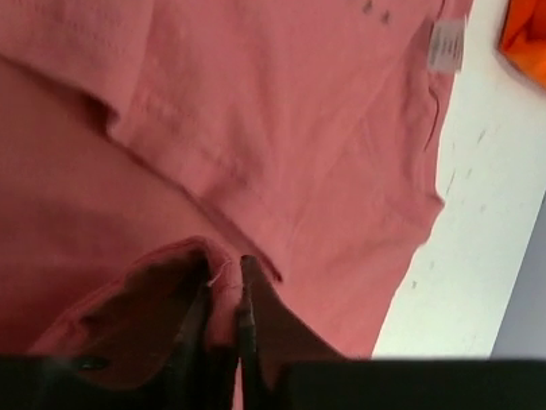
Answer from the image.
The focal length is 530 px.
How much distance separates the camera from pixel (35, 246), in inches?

6.0in from the camera.

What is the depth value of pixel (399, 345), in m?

0.348m or so.

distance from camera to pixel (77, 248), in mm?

I'd say 162mm.

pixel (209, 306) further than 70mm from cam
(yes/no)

yes

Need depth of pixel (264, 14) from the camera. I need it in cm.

Looks like 18.8cm.

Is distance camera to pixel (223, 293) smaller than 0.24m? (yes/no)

yes

